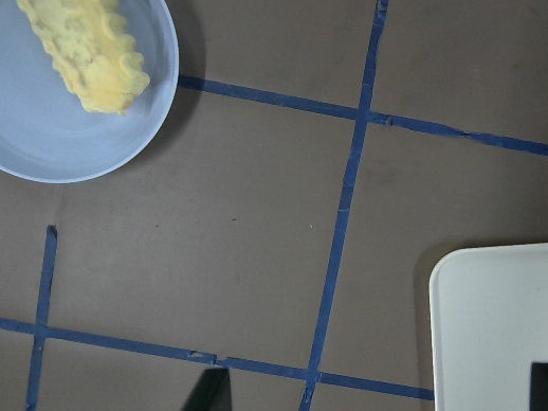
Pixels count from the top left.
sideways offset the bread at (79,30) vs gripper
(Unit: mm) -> 205 mm left.
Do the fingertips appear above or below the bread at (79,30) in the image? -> Below.
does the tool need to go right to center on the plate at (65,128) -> No.
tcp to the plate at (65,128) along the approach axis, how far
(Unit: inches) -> 10.4 in.
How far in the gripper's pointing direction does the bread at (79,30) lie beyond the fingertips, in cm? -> 21.9 cm.
